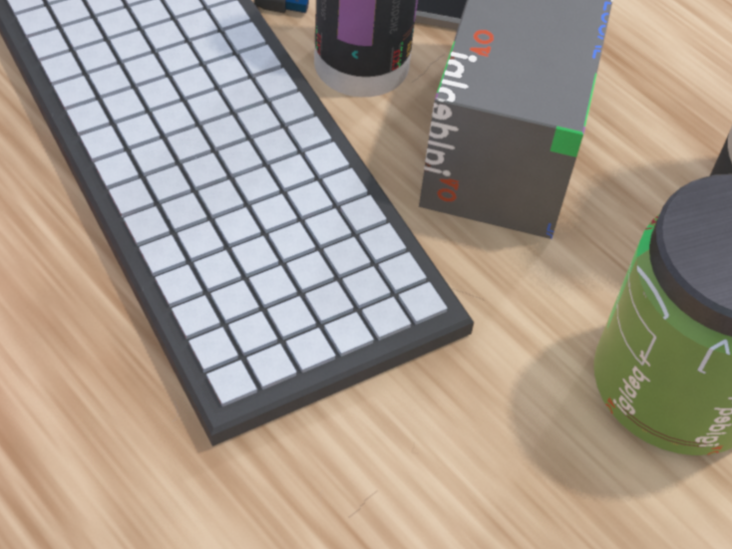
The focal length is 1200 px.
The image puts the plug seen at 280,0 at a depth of 66.5 cm.
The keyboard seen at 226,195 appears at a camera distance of 57.3 cm.
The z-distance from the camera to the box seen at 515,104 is 53.6 cm.
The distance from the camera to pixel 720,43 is 68.0 cm.
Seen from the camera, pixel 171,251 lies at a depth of 55.2 cm.
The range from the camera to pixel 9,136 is 61.0 cm.
